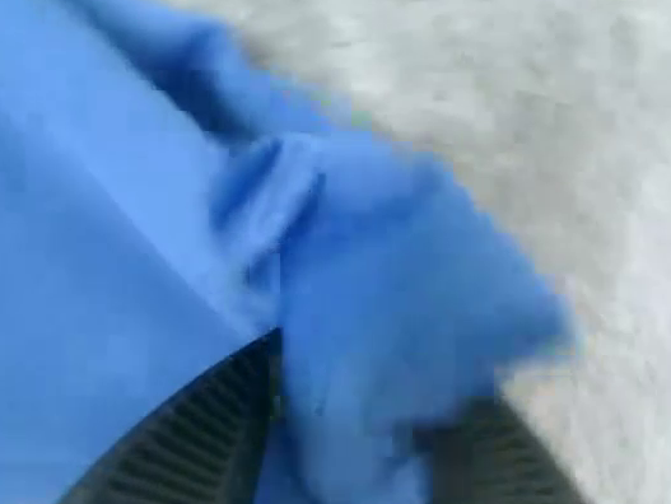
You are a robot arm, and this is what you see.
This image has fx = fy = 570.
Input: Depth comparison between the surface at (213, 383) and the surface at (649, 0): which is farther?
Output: the surface at (649, 0)
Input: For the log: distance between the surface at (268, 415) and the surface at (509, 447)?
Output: approximately 48 millimeters
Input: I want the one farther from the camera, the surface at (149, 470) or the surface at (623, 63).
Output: the surface at (623, 63)
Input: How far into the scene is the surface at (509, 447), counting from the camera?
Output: approximately 94 millimeters
